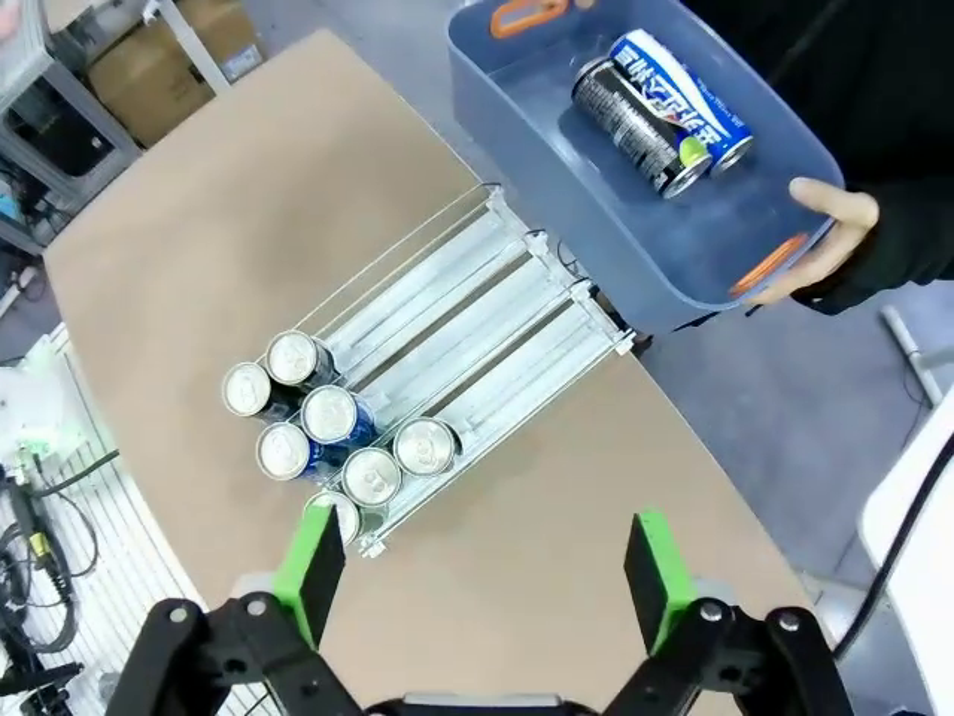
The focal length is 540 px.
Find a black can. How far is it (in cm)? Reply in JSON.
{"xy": [249, 394], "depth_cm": 48.2}
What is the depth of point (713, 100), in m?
0.35
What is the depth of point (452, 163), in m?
0.65
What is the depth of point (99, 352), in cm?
62.9
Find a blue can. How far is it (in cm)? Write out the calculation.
Location: (336, 416)
Opposite edges: (339, 387), (339, 443)
Apparent span = 443 - 387 = 56 px
Physical span ≈ 5.0 cm
Distance from the camera = focal length × physical span / apparent span = 540 × 5.0 / 56 = 48.2 cm
